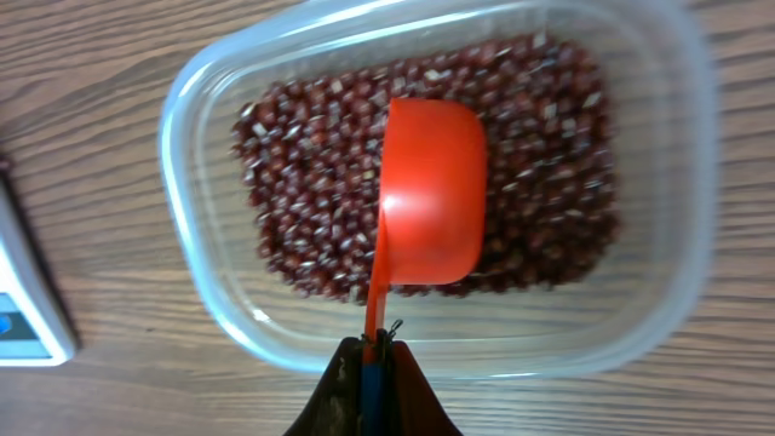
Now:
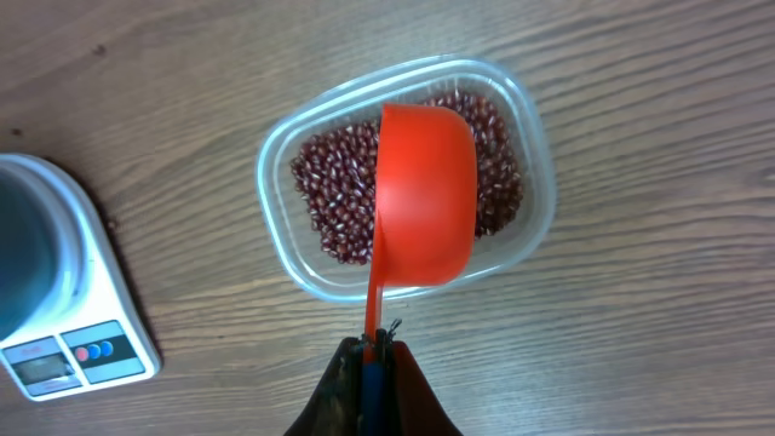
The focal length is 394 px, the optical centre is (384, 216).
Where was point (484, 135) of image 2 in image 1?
[572, 122]
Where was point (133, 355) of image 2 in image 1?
[34, 337]
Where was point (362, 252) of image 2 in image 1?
[339, 277]
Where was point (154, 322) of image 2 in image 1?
[68, 297]
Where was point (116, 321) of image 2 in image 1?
[7, 295]
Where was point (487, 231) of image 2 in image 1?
[543, 283]
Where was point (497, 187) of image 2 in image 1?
[572, 214]
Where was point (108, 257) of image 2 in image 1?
[0, 208]
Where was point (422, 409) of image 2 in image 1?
on the gripper
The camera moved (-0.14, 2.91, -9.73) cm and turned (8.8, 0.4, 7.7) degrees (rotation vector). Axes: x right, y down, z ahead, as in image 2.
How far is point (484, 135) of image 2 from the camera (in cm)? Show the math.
Match in image 1: (572, 122)
Lens distortion: small
Without the rotation = (572, 122) rotated by (-8.8, -0.4, -7.7) degrees = (553, 161)
Parallax in x = 553 - 484 = 69 px
Pixels from centre = 553 - 384 = 169 px
Depth = (focal length · move right - pixels from centre · move ahead) / parallax = (394 · (-0.14) - 169 · (-9.73)) / 69 = (-55.16 - (-1644.37)) / 69 = 1589.21 / 69 = 23.0 cm
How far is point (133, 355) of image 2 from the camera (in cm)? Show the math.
Match in image 1: (34, 337)
Lens distortion: small
Without the rotation = (34, 337) rotated by (-8.8, -0.4, -7.7) degrees = (28, 459)
Parallax in x = 28 - 133 = -105 px
Pixels from centre = 28 - 384 = -356 px
Depth = (focal length · move right - pixels from centre · move ahead) / parallax = (394 · (-0.14) - (-356) · (-9.73)) / (-105) = (-55.16 - 3463.88) / (-105) = -3519.04 / (-105) = 33.5 cm
